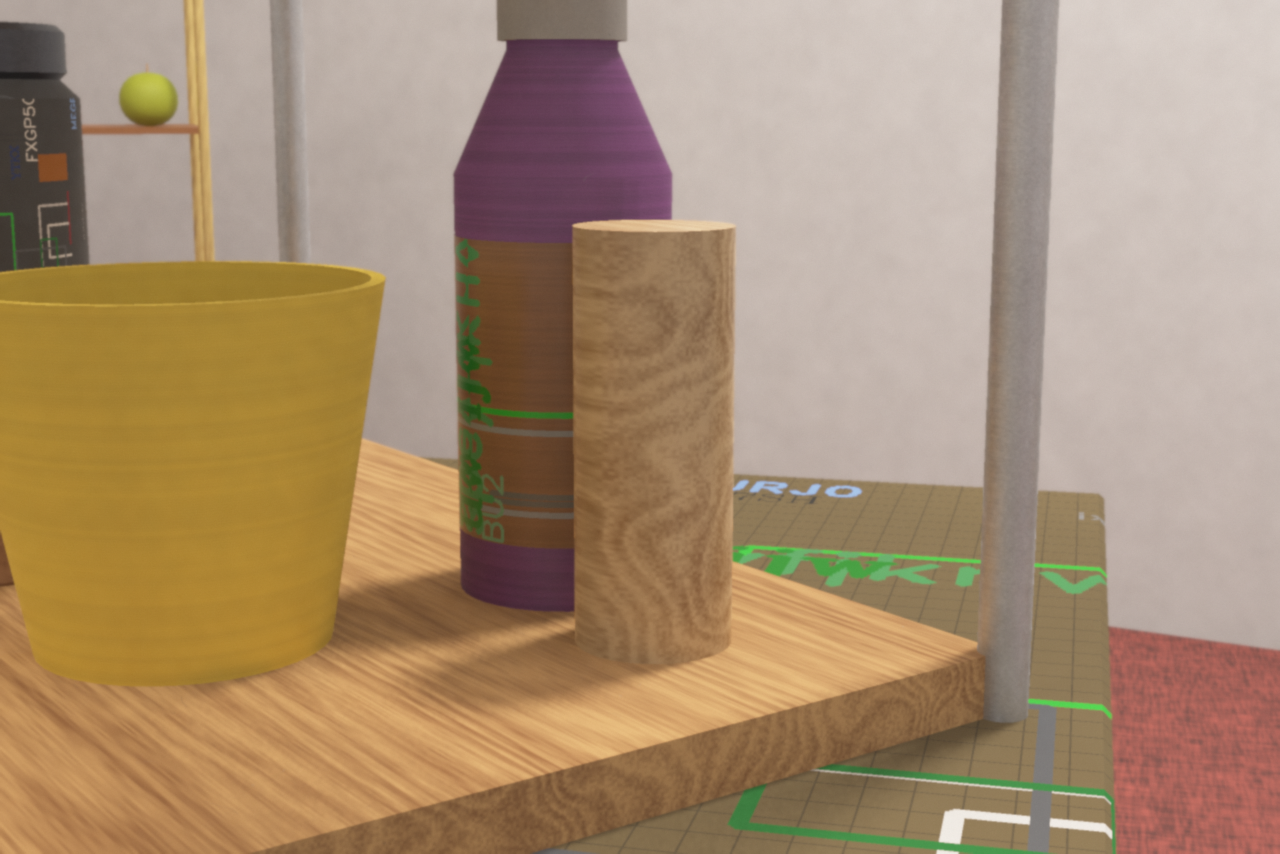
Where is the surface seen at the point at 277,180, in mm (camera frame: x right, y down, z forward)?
(-129, -88, 627)

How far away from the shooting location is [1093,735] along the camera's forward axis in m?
0.366

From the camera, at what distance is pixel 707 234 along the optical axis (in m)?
0.354

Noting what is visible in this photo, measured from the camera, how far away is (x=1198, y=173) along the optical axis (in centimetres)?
242.7

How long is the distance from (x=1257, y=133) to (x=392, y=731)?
2.280 metres

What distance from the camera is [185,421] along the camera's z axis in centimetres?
33.5

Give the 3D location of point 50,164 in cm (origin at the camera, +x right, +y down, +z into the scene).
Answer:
(-15.9, -7.1, 47.6)

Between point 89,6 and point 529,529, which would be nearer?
point 529,529

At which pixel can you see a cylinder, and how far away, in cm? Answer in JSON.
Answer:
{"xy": [653, 438], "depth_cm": 35.8}

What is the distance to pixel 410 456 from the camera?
22.75 inches

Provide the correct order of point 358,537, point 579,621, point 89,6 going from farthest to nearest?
point 89,6, point 358,537, point 579,621

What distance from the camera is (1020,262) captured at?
1.166 ft

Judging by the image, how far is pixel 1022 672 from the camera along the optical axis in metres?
0.372

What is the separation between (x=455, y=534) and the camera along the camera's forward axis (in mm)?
476

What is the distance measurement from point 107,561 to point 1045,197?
200mm

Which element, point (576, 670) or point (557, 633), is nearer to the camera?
point (576, 670)

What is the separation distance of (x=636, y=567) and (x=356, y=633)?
68mm
